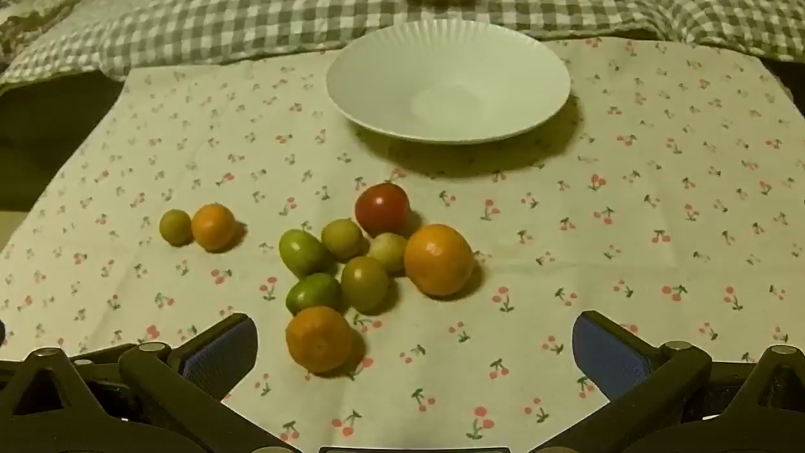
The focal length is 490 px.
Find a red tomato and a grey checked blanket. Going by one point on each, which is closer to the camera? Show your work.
Red tomato: pixel (383, 207), depth ≈ 32.1 cm
Grey checked blanket: pixel (299, 4), depth ≈ 54.8 cm
Compare the depths: 32.1 < 54.8
Answer: red tomato
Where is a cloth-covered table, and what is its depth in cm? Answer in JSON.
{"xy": [709, 219], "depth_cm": 31.6}
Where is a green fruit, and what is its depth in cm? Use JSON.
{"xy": [176, 227], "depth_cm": 34.4}
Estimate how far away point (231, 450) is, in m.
0.058
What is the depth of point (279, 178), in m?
0.398
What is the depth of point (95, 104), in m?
0.624
